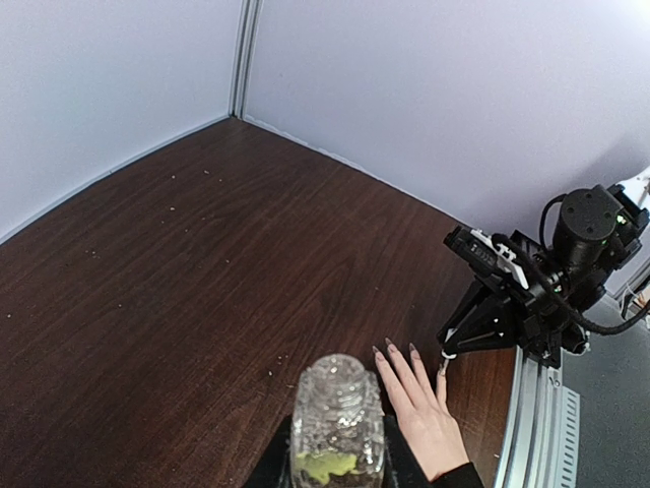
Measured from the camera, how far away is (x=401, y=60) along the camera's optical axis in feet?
1.844

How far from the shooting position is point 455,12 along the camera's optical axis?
47.0 centimetres

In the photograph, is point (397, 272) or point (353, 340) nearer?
point (353, 340)

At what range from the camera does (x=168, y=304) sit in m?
0.359

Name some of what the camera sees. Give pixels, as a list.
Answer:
- small clear glass bottle [338, 397]

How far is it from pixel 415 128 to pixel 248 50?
417mm

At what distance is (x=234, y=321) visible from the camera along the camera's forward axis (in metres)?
0.367

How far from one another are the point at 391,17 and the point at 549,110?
0.333 metres

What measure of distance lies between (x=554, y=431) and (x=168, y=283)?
526 mm

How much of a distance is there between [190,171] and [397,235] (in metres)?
0.371

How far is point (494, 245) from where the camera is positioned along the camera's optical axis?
11.78 inches

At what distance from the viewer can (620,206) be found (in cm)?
24.7

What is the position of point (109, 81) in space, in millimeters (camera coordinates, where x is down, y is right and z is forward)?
(-279, -364, 424)

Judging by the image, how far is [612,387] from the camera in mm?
407

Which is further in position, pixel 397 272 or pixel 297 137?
pixel 297 137

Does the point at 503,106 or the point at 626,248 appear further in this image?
the point at 503,106

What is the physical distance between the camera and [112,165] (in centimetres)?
51.3

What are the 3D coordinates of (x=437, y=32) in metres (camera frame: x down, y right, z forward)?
(-0.396, 0.185, 0.504)
